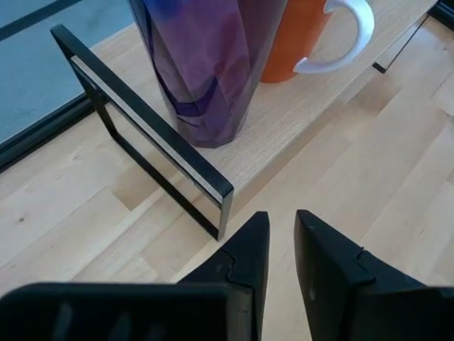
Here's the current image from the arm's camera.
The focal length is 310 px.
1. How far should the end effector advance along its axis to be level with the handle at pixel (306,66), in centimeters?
In the gripper's forward direction, the gap from the tips to the handle at pixel (306,66) measures 19.3 cm.
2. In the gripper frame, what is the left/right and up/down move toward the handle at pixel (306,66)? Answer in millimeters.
The sideways and vertical offset from the gripper's axis to the handle at pixel (306,66) is 36 mm right and 52 mm up.
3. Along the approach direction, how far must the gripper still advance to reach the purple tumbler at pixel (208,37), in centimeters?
The fingertips would draw even with the purple tumbler at pixel (208,37) after a forward move of 6.1 cm.
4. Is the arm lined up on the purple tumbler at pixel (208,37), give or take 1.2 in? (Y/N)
N
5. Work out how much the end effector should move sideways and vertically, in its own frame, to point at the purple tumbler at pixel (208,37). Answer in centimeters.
In gripper coordinates, pointing the fingers straight at the purple tumbler at pixel (208,37) calls for a shift of 3.2 cm left and 6.7 cm up.
